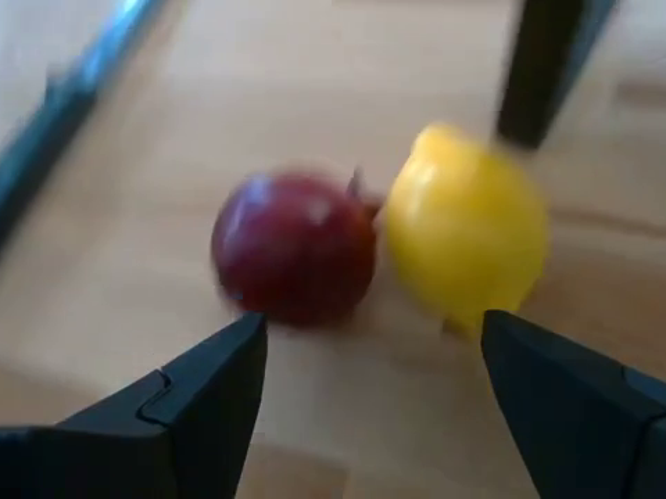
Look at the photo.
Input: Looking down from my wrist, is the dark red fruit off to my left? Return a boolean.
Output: True
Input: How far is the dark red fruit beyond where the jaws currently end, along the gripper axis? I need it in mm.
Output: 16 millimetres.
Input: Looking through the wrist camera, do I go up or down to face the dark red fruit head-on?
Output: Up.
